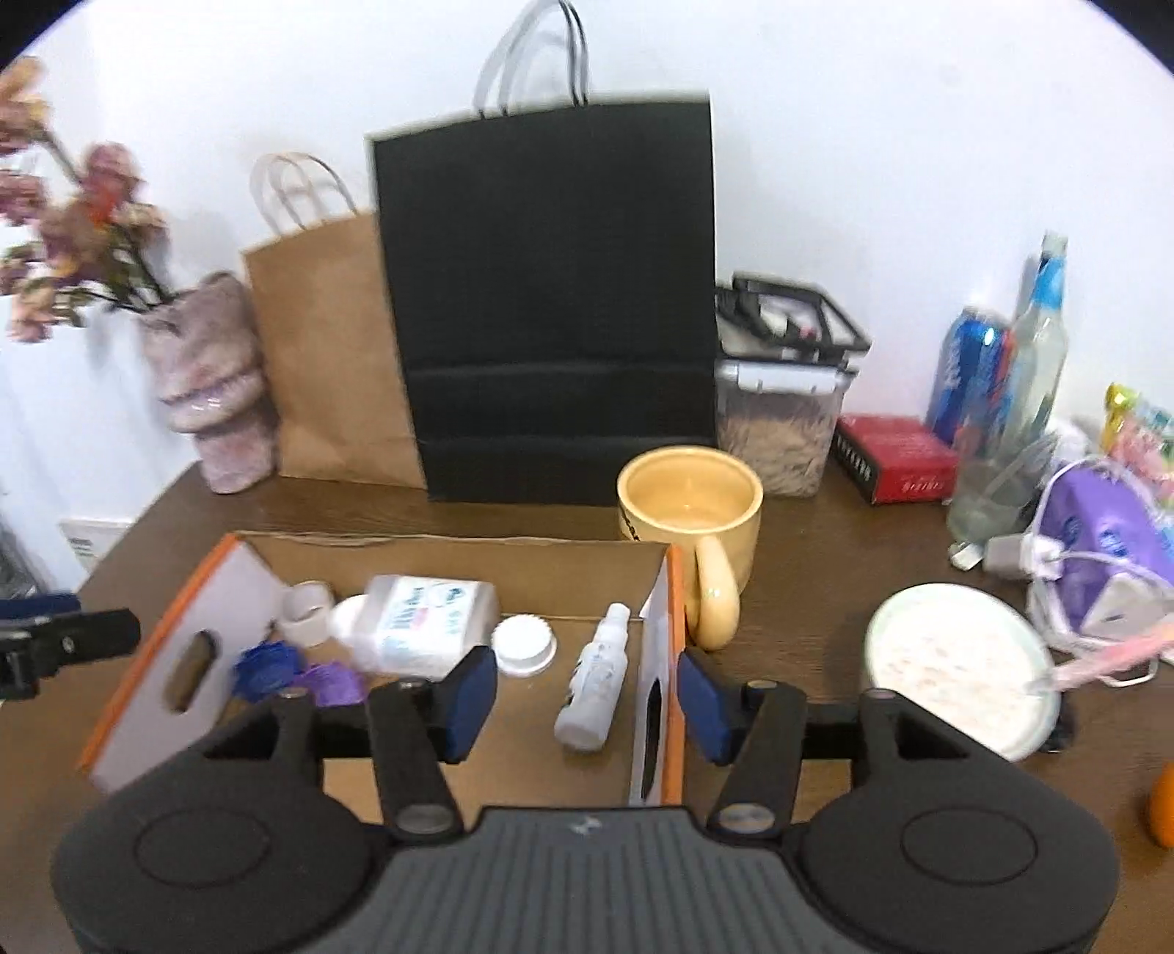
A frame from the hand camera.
Which of the white flat bottle at pixel (417,624) or the black bag is the shorter distance from the camera?
Answer: white flat bottle
Can you tell how far the round white container is from the camera in centimeters?
Answer: 23.8
Which sits further from the lens, the open cardboard box at pixel (456,547) or the yellow mug?
Answer: yellow mug
how far the round white container at pixel (962,672) from the white flat bottle at pixel (417,624)
Answer in centimeters.
Answer: 31.6
Tell me which of the small white spray bottle at pixel (596,678) and the red box at pixel (899,456) sits nearer to the lens.
Answer: small white spray bottle
Wider than 1.3 centimeters? I mean the small white spray bottle at pixel (596,678).
Answer: Yes.
